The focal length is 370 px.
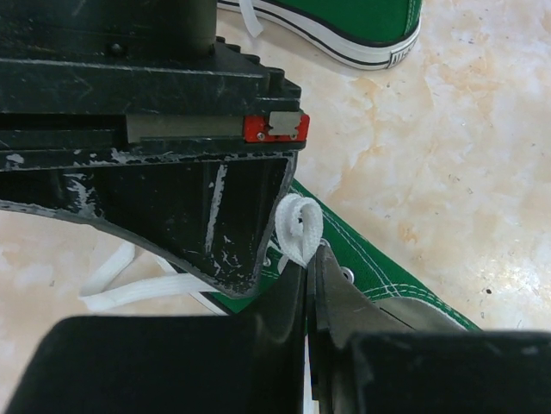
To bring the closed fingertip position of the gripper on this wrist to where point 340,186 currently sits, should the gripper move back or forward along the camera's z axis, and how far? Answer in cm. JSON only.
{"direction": "forward", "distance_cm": 9.4}

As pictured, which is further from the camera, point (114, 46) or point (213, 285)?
point (213, 285)

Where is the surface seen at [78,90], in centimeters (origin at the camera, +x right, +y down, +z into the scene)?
(-4.0, -2.3, 7.9)

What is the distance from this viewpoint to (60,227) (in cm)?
26.9

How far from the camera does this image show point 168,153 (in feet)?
0.322

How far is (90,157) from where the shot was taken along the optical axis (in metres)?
0.092

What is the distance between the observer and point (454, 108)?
9.75 inches

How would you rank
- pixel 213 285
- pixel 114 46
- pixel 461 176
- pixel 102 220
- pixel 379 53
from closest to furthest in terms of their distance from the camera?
pixel 114 46 → pixel 102 220 → pixel 213 285 → pixel 461 176 → pixel 379 53

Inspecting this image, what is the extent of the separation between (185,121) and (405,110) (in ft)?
0.656

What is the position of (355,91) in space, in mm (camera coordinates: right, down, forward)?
(58, -84, 266)

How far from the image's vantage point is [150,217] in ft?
0.421

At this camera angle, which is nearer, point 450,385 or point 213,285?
point 450,385

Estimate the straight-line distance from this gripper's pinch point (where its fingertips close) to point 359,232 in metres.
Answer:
0.090

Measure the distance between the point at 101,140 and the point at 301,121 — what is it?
0.051 meters

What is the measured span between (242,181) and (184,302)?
0.131 metres

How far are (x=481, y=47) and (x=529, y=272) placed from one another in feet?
0.550

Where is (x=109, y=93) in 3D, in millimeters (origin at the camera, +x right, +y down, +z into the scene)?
(-35, -24, 81)

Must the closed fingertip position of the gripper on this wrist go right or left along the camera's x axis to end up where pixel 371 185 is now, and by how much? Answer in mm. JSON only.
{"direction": "right", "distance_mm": 48}

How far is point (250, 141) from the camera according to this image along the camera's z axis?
0.105 metres

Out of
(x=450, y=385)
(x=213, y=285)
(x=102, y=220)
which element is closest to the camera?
(x=450, y=385)

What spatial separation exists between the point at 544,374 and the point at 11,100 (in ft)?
0.306

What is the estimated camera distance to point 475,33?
0.872 ft

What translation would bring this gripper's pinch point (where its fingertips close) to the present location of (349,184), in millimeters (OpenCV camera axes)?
(34, -34, 94)

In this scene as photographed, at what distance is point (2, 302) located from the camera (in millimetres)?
256

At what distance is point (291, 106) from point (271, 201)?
43 mm

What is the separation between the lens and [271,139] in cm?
10.6

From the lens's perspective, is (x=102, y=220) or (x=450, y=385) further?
(x=102, y=220)
